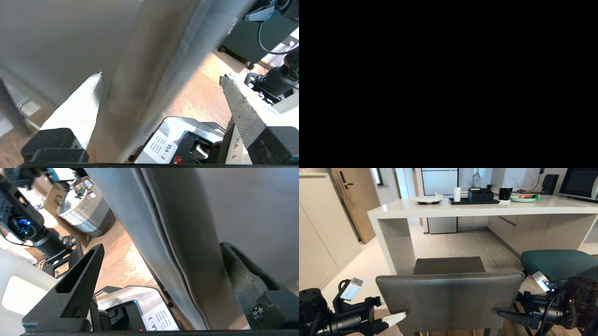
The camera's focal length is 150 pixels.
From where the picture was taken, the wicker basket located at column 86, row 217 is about 1.23 metres away.
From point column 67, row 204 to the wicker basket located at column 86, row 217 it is 0.24 metres.
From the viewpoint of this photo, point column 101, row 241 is 1.41 metres away.
